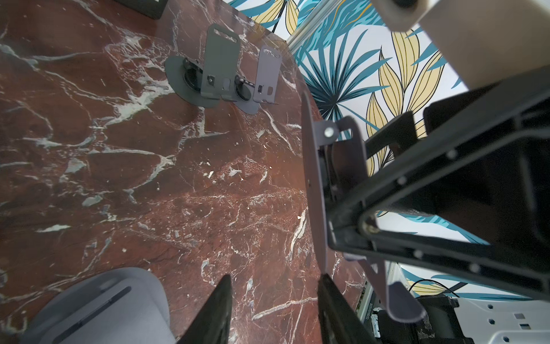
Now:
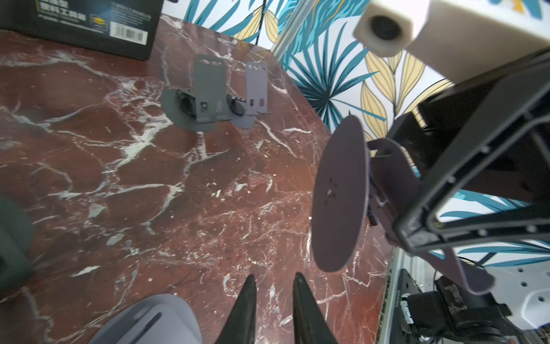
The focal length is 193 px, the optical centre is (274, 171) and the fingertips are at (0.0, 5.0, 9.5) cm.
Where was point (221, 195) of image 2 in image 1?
[213, 177]
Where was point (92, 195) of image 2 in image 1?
[74, 149]
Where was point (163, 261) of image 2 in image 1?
[141, 234]
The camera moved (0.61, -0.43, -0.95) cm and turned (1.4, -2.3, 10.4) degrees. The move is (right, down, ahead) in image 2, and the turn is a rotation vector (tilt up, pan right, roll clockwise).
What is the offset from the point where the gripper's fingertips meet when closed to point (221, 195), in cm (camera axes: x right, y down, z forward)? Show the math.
Match in image 1: (213, 177)
Lens distortion: small
Corrected for the turn = (213, 177) rotated by (-1.4, 2.3, -10.4) degrees = (224, 192)
Shift in x = 224 − 221 = 3 px, too small to triangulate
Depth ≈ 27.1 cm
Right of the camera ≈ -7.4 cm
Down from the camera ≈ 3.2 cm
From the fingertips = (right, down, depth) − fingertips = (-7.4, 3.2, 27.1) − (0.0, 5.0, 9.5) = (-7.4, -1.8, 17.6) cm
If I closed now, would that point be between the fingertips? no
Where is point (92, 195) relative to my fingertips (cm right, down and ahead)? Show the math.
Match in image 1: (74, 149)
Lens distortion: small
Corrected for the turn = (74, 149) rotated by (-1.4, 2.3, -10.4) degrees = (89, 189)
Shift in y = 189 − 195 = -6 px, too small to triangulate
Depth ≈ 18.5 cm
Right of the camera = (x − centre x) × depth ÷ focal length = (92 − 274) × 18.5 ÷ 193 = -17.4 cm
Down from the camera = (y − centre y) × depth ÷ focal length = (195 − 171) × 18.5 ÷ 193 = 2.3 cm
From the fingertips = (right, down, depth) − fingertips = (-17.4, 2.3, 18.5) − (0.0, 5.0, 9.5) = (-17.4, -2.7, 9.0) cm
If I closed now, would that point be between the fingertips? no
